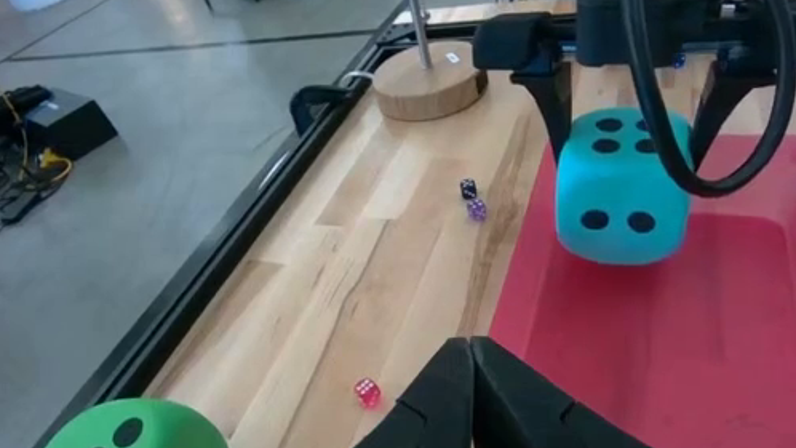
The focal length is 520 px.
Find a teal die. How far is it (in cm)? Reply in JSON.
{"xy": [622, 204], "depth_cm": 31.3}
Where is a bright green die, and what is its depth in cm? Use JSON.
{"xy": [133, 431], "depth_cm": 27.9}
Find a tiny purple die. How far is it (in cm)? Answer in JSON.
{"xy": [477, 207], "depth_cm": 45.7}
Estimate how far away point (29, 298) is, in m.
2.093
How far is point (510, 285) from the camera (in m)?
0.399
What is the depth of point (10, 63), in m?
4.246
